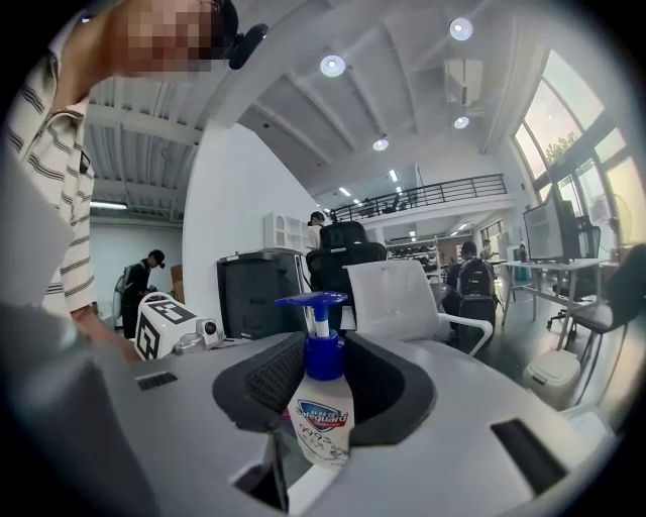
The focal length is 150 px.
Prompt: what is distance of the spot at pixel (412,145) to the camera
[m] Tell me briefly.
Response: The camera is 4.4 m from the spot at pixel (412,145).

Prompt: Measured from the camera, is the spot at pixel (291,183) farther than the spot at pixel (324,189)? Reply YES or NO.
Response: NO

Prompt: Please report how much more distance separates the camera from the spot at pixel (239,243) than from the spot at pixel (217,255). [m] Tell me briefly.
Response: Roughly 1.0 m.

Prompt: Please tell me the depth of the spot at pixel (250,160) as seen from the camera. [m] Tell me briefly.
Response: 2.3 m from the camera.

Prompt: Is distance camera to the spot at pixel (278,322) smaller than 1.2 m? Reply YES or NO.
Response: YES

Prompt: How much distance lies between the spot at pixel (324,189) and the spot at pixel (239,243), point to point? [m] Tell me briefly.
Response: Close to 5.1 m.

